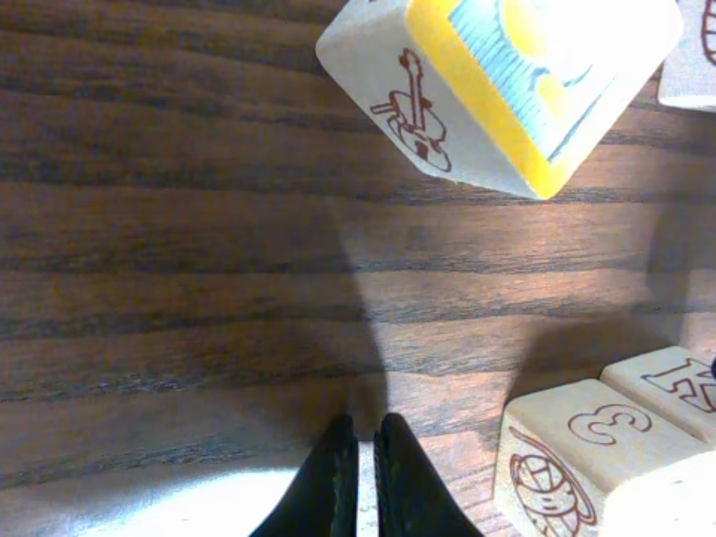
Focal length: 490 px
**Question:** Is it more than 78 millimeters from the camera to the point at (578,393)? Format: JSON
**Answer:** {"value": true}

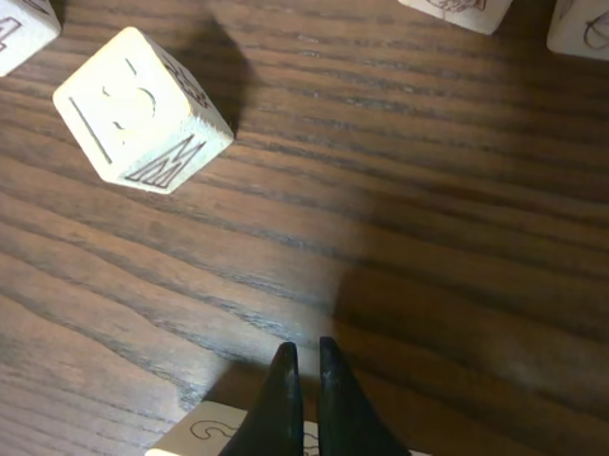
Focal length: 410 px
**Question:** Is it more than 200 millimeters from the camera to the pale cube located at (212,435)? Format: JSON
**Answer:** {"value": false}

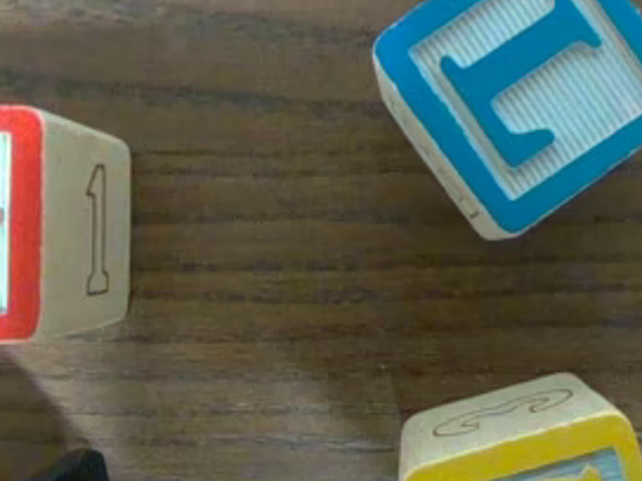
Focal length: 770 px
**Question:** Is it more than 300 millimeters from the camera to the point at (454,298)? Format: JSON
**Answer:** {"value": false}

